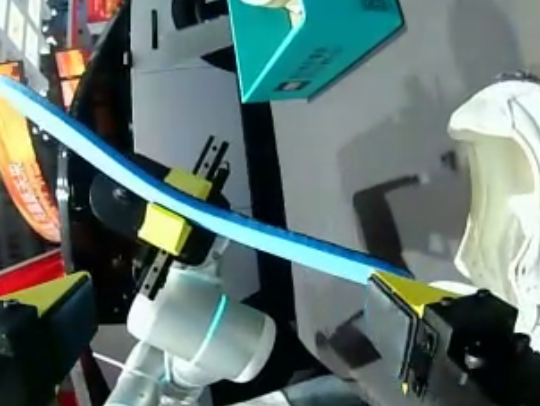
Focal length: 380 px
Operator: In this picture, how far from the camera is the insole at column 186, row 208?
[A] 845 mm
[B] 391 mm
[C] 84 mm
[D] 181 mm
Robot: [D]
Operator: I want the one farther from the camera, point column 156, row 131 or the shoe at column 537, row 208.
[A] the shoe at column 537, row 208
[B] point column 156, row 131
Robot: [B]
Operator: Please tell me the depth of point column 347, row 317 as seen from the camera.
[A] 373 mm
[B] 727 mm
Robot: [B]
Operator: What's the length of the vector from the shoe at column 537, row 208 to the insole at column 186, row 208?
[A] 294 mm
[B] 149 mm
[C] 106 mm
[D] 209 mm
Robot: [D]
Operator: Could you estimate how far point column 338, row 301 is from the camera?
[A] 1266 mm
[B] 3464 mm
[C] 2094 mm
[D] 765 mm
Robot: [D]
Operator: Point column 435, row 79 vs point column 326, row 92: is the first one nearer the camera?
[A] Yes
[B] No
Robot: [A]
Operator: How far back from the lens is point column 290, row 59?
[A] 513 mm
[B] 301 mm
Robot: [A]
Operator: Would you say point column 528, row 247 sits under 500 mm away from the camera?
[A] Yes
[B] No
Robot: [A]
